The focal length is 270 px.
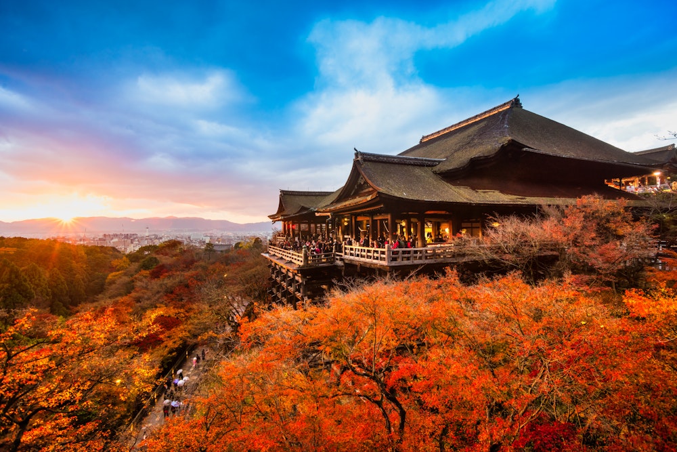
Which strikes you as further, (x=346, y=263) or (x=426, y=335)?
(x=346, y=263)

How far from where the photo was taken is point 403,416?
24.2 ft

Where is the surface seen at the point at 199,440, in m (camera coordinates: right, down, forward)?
(-5.44, 8.39, 10.57)

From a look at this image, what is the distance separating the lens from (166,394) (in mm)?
20219

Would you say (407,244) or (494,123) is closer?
(407,244)

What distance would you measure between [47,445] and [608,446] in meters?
19.2

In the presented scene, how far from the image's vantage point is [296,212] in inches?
1144

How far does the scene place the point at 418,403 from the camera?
9.52 meters

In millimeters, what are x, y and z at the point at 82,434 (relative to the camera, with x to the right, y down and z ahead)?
(-12566, 10226, 13266)

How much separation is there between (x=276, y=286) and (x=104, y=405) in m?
15.3

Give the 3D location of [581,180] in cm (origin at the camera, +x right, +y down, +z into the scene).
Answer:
(1785, -334, 1989)

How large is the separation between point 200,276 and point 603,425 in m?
36.8

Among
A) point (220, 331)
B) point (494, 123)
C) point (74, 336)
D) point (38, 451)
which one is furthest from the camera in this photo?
point (220, 331)

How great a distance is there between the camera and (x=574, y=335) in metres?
7.70

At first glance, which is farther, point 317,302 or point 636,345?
point 317,302

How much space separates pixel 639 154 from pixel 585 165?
21.4 metres

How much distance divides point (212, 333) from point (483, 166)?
76.8 feet

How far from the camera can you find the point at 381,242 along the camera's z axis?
14.9m

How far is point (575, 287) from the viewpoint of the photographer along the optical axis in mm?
10680

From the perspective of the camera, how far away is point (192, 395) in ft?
59.7

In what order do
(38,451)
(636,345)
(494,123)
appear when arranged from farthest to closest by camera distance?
(494,123) > (38,451) > (636,345)

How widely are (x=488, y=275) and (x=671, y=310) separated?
6.54 m

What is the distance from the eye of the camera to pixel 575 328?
7926 millimetres
